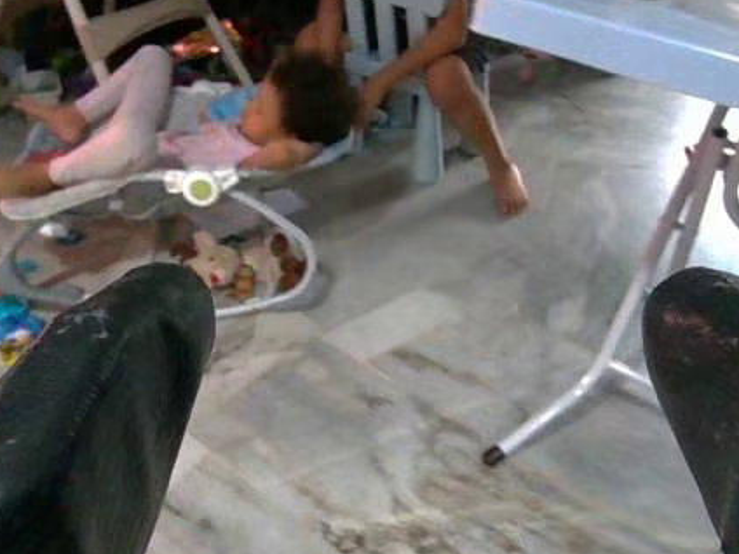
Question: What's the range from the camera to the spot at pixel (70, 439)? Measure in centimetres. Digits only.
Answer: 6.3

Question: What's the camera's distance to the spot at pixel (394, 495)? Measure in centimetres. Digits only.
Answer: 109.4

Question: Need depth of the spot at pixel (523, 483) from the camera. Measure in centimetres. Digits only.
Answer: 112.1

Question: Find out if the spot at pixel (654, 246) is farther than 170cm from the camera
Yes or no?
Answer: No

